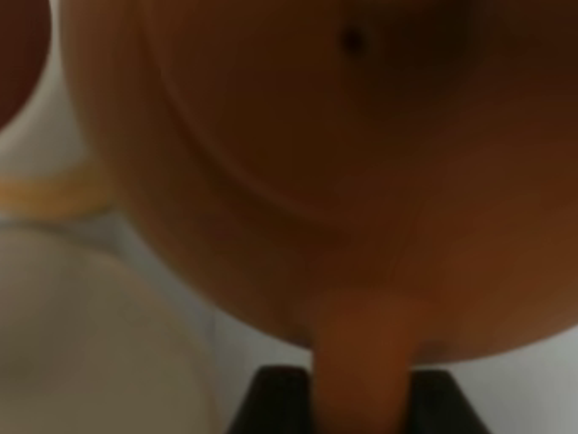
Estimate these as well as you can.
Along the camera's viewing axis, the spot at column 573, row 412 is 0.213m out.
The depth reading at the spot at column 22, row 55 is 0.230m.
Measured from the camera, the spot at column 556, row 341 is 0.213m away.
